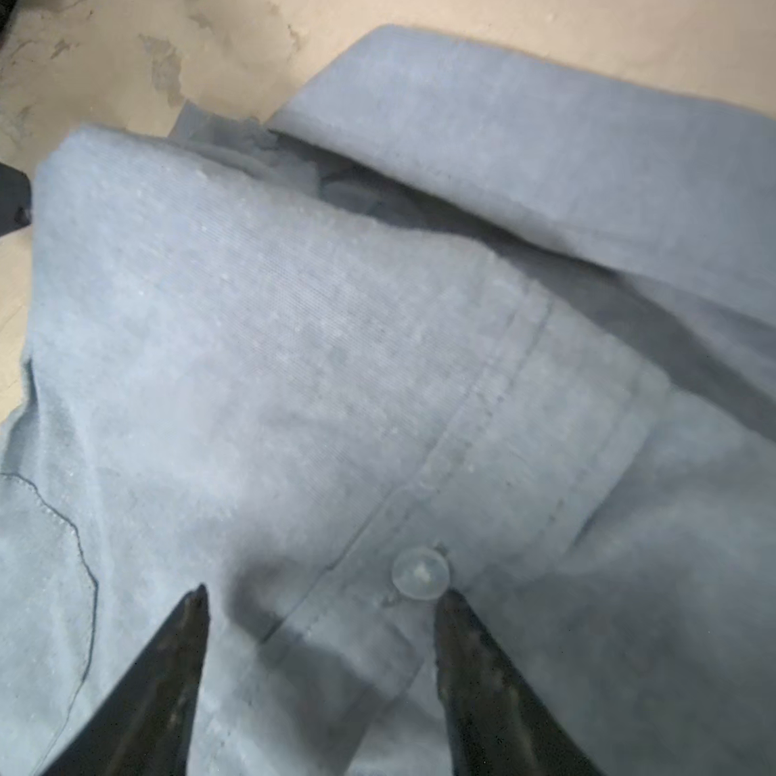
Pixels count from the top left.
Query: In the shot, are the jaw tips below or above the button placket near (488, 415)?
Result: below
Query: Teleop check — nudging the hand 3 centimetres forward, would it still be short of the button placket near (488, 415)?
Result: no
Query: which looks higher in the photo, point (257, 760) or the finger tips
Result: the finger tips
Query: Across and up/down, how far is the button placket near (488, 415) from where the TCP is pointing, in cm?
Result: 3.5 centimetres to the right; 3.7 centimetres up
